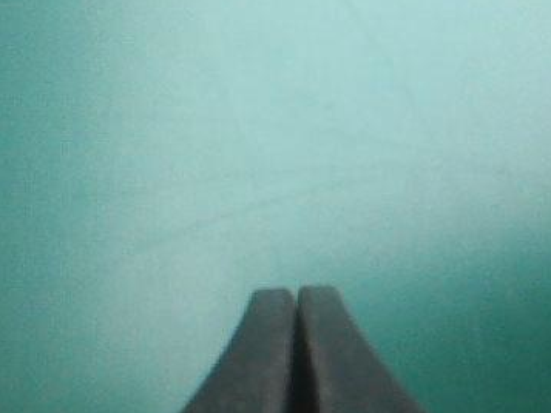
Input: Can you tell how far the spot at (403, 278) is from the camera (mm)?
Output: 295
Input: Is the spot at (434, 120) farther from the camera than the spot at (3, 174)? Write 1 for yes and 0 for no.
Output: 1
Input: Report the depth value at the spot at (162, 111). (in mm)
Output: 289
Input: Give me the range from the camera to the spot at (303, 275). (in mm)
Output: 287
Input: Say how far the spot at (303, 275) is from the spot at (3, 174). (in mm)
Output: 113
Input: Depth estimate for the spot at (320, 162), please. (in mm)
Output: 299
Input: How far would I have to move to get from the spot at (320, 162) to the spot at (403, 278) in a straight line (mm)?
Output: 55
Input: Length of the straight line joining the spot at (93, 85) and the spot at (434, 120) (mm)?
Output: 138
